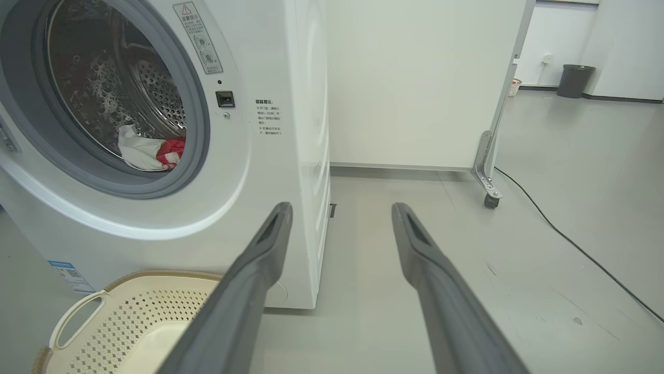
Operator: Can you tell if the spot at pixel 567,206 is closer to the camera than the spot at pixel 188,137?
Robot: No.
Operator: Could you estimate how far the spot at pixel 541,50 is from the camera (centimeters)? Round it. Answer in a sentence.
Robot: It's about 274 cm away.
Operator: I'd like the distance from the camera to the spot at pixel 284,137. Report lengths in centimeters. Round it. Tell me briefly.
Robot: About 33 cm from the camera.
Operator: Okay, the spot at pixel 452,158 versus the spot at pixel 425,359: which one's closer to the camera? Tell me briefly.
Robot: the spot at pixel 425,359
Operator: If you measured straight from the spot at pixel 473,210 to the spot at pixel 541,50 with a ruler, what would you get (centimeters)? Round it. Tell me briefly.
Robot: Around 319 cm, point to point.
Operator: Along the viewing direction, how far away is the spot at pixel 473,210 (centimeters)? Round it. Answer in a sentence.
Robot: It's roughly 88 cm from the lens.
